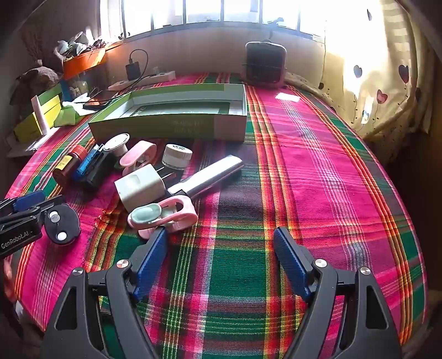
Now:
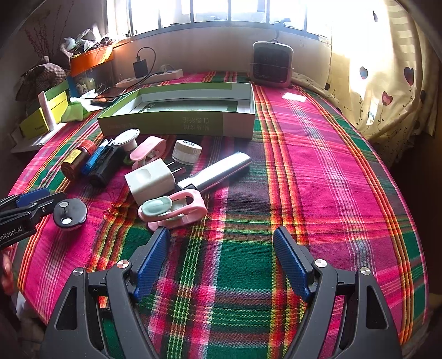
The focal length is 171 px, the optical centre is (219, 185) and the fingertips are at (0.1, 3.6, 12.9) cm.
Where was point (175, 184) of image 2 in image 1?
[165, 190]
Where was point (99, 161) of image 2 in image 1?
[89, 167]
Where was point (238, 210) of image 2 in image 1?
[230, 216]
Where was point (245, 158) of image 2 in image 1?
[237, 162]
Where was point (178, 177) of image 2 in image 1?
[169, 183]
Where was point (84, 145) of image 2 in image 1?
[76, 151]
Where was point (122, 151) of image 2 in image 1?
[112, 156]
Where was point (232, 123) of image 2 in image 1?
[224, 125]
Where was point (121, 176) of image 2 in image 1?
[112, 182]
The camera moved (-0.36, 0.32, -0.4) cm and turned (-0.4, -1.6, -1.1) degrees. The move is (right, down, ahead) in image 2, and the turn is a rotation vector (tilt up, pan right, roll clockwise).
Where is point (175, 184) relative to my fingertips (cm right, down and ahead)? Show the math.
Match in image 1: (165, 190)
Lens distortion: small
Corrected for the turn = (165, 190) rotated by (0.4, 1.6, 1.1) degrees = (170, 188)
Parallax in x = 170 - 175 = -5 px, too small to triangulate
Depth by eye ~ 14.7 cm
Right of the camera = (x - centre x) * depth / focal length = (175 - 219) * 14.7 / 171 = -3.8 cm
Down from the camera = (y - centre y) * depth / focal length = (184 - 185) * 14.7 / 171 = -0.1 cm
From the fingertips = (right, down, depth) - fingertips = (-3.8, -0.1, 14.7) - (0.1, 3.6, 12.9) = (-3.9, -3.7, 1.8) cm
Would the fingertips close on that exact spot? no
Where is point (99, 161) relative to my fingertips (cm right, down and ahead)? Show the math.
Match in image 1: (89, 167)
Lens distortion: too large to triangulate
Depth by eye ~ 15.8 cm
Right of the camera ~ -13.8 cm
Down from the camera ~ -2.7 cm
From the fingertips = (right, down, depth) - fingertips = (-13.8, -2.7, 15.8) - (0.1, 3.6, 12.9) = (-13.9, -6.3, 2.9) cm
Would the fingertips close on that exact spot? no
